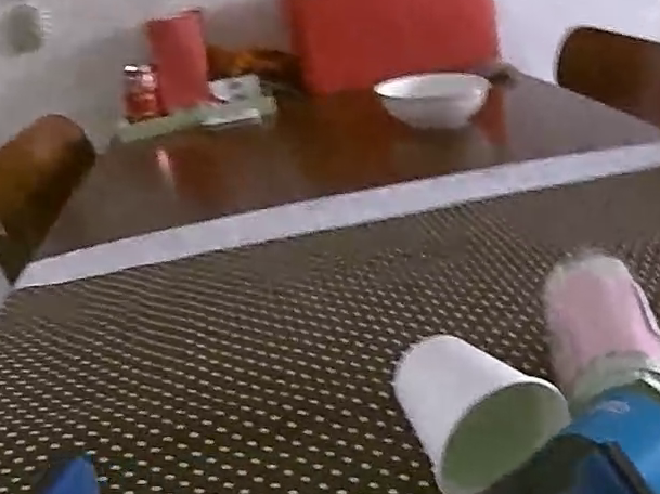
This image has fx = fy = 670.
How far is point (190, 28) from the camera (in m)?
1.231
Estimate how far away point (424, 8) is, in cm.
121.3
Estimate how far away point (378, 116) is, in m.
1.050
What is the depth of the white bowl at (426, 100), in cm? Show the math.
Actual span ≈ 15.3 cm
Edges: (382, 101), (486, 101)
Span in the image = 486 − 382 = 104 px
Depth = focal length × actual span ÷ span in the image = 670 × 15.3 ÷ 104 = 98.6 cm
